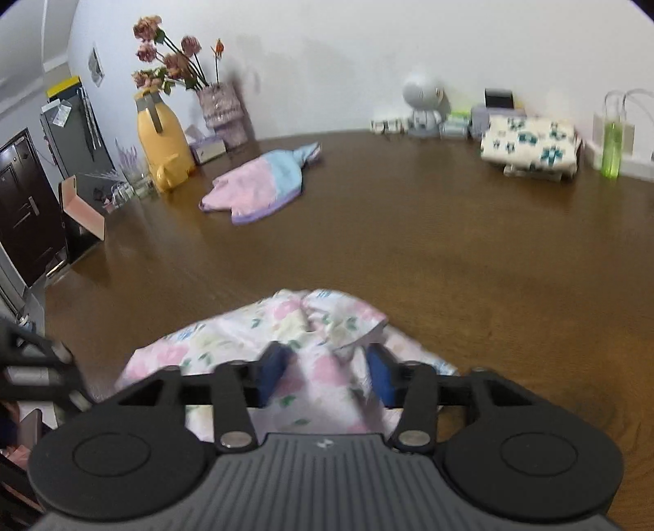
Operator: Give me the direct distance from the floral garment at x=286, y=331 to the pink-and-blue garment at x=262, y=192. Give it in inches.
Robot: 13.5 in
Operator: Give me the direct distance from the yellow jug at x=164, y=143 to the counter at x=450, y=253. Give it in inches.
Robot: 34.0 in
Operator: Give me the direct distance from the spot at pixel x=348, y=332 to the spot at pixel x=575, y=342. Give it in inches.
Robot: 6.1 in
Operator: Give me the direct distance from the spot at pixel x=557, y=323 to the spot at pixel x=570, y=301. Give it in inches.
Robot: 1.1 in
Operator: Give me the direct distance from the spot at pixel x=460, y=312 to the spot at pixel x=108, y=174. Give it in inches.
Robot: 114.4 in
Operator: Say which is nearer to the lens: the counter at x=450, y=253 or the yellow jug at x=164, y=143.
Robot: The counter
